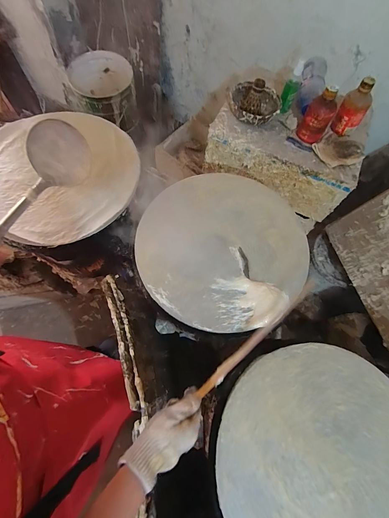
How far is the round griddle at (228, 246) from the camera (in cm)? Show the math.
Edge pixels: (134, 253), (310, 253)
Real span: about 38.7 cm
Span in the image = 310 - 134 = 176 px
Focal length: about 260 px
Depth = focal length * real span / span in the image = 260 * 38.7 / 176 = 57.2 cm
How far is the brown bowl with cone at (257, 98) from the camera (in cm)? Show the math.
Edge pixels: (228, 101), (280, 101)
Real span: about 14.5 cm
Span in the image = 280 - 228 = 52 px
Depth = focal length * real span / span in the image = 260 * 14.5 / 52 = 72.5 cm
